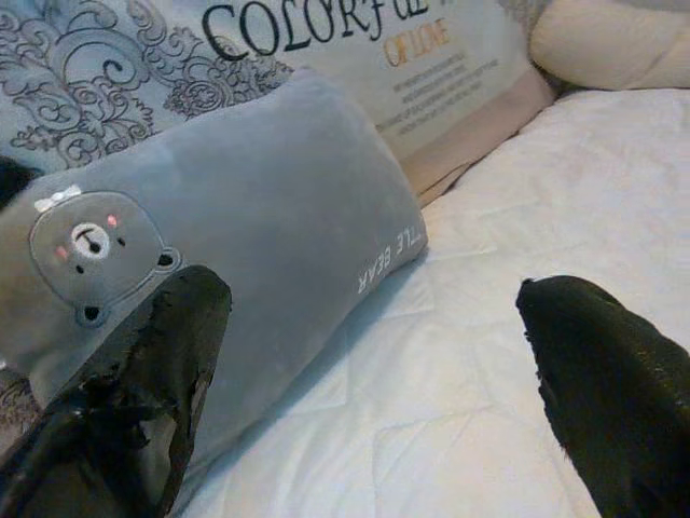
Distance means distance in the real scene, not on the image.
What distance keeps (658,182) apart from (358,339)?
0.428 meters

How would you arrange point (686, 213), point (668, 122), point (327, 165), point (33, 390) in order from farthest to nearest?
1. point (668, 122)
2. point (686, 213)
3. point (327, 165)
4. point (33, 390)

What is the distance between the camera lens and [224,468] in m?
0.316

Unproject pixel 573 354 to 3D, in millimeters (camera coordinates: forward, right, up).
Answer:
(81, 43, -18)

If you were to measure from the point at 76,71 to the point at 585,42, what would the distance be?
908 millimetres

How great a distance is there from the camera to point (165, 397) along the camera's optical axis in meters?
0.065

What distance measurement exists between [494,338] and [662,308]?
0.450 feet

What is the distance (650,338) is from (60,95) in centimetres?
42.3

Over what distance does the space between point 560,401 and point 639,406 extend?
0.024 metres

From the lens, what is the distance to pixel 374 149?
1.401 ft

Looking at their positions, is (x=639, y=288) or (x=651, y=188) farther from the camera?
(x=651, y=188)

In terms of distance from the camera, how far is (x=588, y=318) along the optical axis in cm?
7.8

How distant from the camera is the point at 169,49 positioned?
1.366ft

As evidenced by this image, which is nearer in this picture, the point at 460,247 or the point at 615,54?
the point at 460,247

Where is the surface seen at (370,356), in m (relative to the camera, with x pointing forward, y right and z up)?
(0.379, 0.024, -0.087)

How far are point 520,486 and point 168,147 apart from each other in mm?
315

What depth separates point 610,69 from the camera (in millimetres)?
861

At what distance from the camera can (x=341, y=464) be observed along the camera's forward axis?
0.968 feet

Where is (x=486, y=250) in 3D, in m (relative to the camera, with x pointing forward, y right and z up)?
(0.485, 0.160, 0.006)

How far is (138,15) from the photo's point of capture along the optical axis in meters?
0.399

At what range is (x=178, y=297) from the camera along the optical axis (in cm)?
8.3

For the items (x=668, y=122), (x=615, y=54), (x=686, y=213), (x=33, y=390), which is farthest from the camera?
(x=615, y=54)
